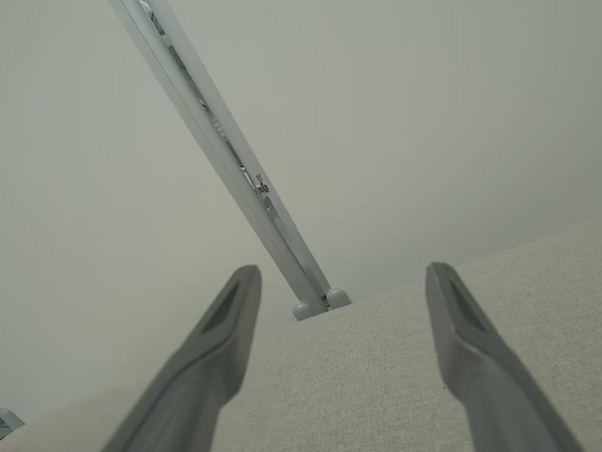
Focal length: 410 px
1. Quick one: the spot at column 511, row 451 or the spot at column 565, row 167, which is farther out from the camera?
the spot at column 565, row 167
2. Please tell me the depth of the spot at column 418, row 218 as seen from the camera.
69.4 centimeters
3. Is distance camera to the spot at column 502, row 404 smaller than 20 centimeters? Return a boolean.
true
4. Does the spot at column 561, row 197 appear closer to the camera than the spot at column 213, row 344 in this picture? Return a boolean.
false
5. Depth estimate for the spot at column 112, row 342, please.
95.7 centimeters
